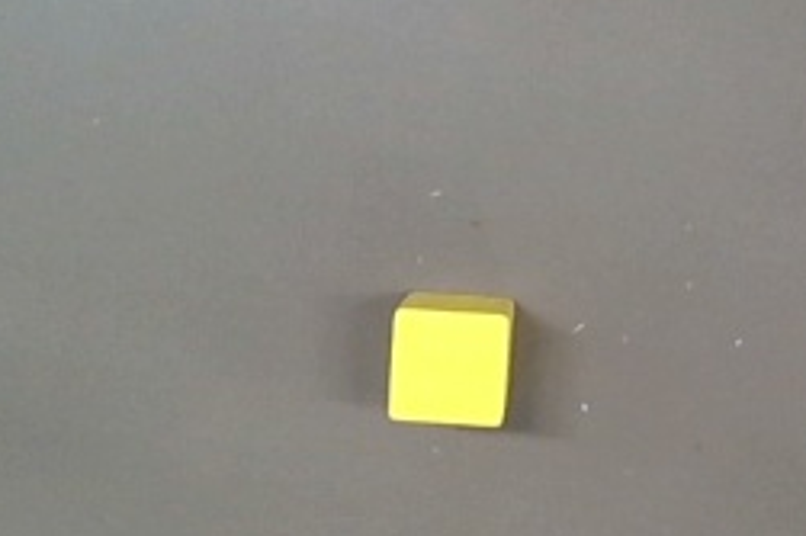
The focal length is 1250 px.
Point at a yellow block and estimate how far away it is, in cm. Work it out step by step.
Position in the image: (451, 348)
Edges: (446, 425), (456, 297)
Size in pixels = √((456 - 446)² + (425 - 297)²) = 128 px
Real size ≈ 5.5 cm
Distance = focal length · real size / size in pixels = 1250 · 5.5 / 128 = 53.7 cm
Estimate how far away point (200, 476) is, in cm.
59.3
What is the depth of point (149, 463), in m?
0.594
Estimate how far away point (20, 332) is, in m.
0.591
